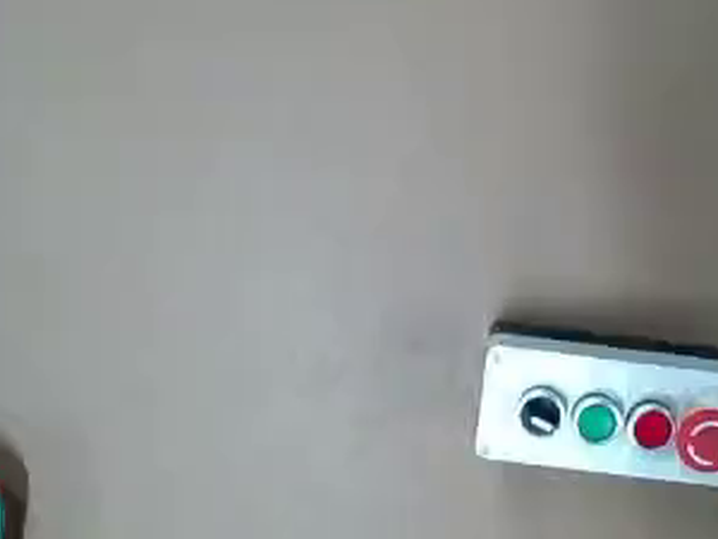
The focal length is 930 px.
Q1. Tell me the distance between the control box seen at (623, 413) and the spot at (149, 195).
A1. about 331 mm

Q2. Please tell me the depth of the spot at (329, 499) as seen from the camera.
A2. about 646 mm

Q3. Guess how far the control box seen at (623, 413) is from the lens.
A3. about 534 mm

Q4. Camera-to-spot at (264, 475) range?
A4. about 650 mm

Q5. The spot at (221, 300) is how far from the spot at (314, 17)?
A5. about 192 mm

